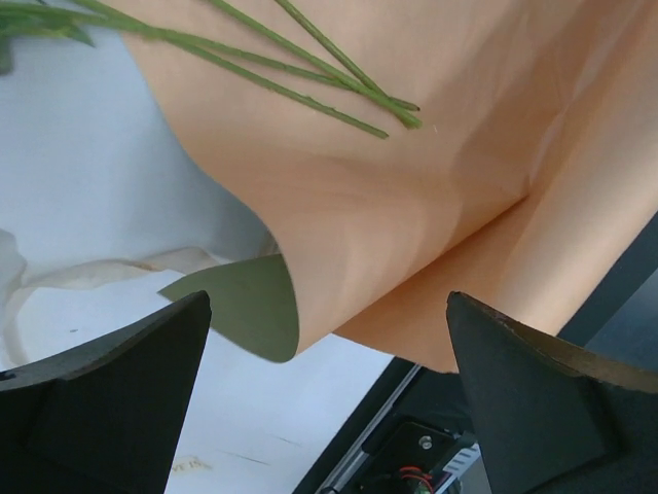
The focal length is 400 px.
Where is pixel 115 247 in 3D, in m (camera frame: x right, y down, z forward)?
(-0.169, -0.005, 0.314)

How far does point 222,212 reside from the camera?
31.0 cm

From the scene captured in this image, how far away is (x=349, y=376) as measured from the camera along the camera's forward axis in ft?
1.277

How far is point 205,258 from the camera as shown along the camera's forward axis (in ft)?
1.066

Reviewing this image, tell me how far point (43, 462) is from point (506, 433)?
0.316ft

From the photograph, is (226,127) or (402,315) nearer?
(402,315)

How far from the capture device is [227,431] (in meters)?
0.406

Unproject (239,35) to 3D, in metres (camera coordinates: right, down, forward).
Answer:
(-0.060, -0.141, 0.260)

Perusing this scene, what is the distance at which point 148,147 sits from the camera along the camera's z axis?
0.937ft

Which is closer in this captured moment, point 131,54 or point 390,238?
point 390,238

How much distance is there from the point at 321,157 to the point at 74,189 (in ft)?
0.599

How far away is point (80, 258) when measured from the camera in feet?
1.035

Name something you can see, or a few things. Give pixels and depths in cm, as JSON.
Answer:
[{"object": "cream ribbon", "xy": [114, 276], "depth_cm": 32.4}]

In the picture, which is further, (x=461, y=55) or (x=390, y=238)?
(x=461, y=55)

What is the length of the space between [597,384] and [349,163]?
0.800 feet

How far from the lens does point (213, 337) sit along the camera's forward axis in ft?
1.173

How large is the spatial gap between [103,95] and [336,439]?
1.241ft

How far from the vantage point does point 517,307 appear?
0.655 feet
